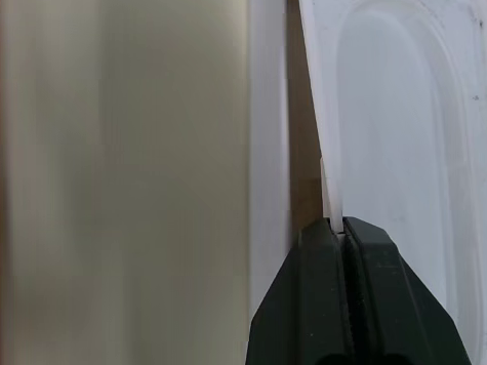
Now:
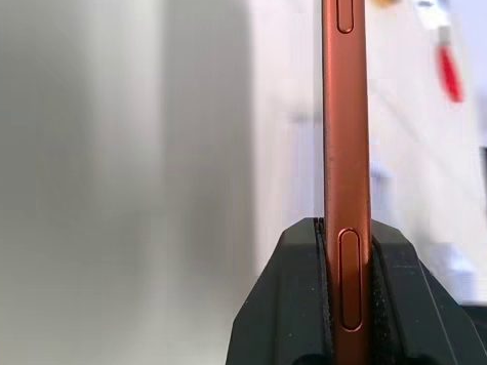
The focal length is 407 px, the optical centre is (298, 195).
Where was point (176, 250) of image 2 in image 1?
[81, 208]
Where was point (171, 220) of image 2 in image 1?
[67, 165]
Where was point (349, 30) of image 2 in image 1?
out of view
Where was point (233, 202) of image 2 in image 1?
[191, 123]
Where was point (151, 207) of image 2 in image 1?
[21, 149]
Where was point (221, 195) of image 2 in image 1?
[167, 115]
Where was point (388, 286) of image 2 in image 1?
on the gripper
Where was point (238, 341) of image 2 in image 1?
on the gripper
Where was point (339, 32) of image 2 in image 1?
out of view
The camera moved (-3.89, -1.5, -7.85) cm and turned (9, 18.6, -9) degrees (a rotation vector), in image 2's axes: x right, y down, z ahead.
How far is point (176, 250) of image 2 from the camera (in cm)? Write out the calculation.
Match in image 1: (81, 208)
Lens distortion: small
Without the rotation = (81, 208) rotated by (-9, -18.6, 9) degrees = (-143, 229)
Disparity in x = -143 - 176 = -319 px
Pixels from centre = -143 - 298 = -441 px
Depth = (focal length × move right - pixels from centre × move ahead) / disparity = (407 × (-3.89) - (-441) × (-7.85)) / (-319) = (-1583.23 - 3461.85) / (-319) = -5045.08 / (-319) = 15.8 cm
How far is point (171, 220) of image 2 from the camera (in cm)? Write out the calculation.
Match in image 1: (67, 165)
Lens distortion: small
Without the rotation = (67, 165) rotated by (-9, -18.6, 9) degrees = (-148, 171)
Disparity in x = -148 - 171 = -319 px
Pixels from centre = -148 - 298 = -446 px
Depth = (focal length × move right - pixels from centre × move ahead) / disparity = (407 × (-3.89) - (-446) × (-7.85)) / (-319) = (-1583.23 - 3501.1) / (-319) = -5084.33 / (-319) = 15.9 cm
